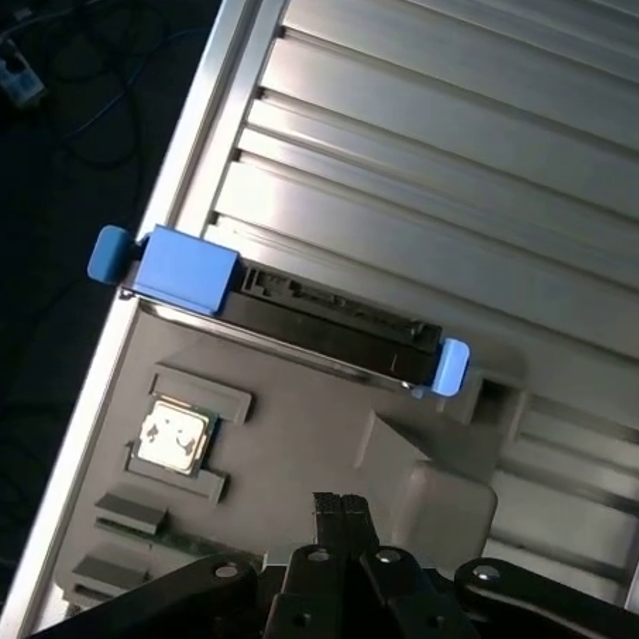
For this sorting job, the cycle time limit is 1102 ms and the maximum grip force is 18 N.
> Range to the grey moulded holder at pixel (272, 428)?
313 millimeters.
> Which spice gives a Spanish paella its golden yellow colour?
Saffron
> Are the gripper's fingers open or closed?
They are closed.
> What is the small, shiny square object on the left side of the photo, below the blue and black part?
It is a computer processor chip.
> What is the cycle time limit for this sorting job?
The cycle time limit is 1102 ms.
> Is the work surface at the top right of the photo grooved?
Yes, it is.
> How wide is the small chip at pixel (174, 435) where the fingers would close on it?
36 millimeters.
